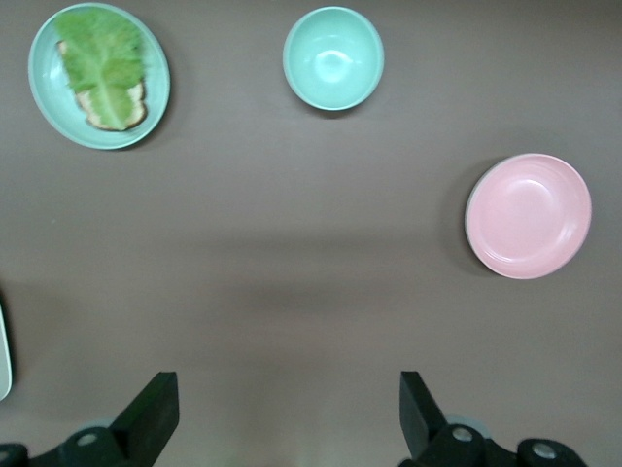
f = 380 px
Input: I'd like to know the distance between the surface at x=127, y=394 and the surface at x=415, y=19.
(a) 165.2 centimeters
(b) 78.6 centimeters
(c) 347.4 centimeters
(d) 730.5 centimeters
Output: b
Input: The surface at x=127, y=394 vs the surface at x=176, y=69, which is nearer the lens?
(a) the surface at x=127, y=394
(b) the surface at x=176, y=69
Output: b
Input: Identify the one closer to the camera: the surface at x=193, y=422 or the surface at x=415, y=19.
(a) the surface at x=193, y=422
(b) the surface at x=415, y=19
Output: b
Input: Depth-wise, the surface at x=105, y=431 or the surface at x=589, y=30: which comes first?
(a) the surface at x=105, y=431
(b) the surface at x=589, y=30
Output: a
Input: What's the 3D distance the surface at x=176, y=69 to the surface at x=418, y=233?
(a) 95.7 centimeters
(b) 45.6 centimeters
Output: b
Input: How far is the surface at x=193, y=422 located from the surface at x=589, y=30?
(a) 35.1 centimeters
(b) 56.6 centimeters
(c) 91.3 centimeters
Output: c
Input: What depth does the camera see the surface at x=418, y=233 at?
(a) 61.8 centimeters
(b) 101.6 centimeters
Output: a
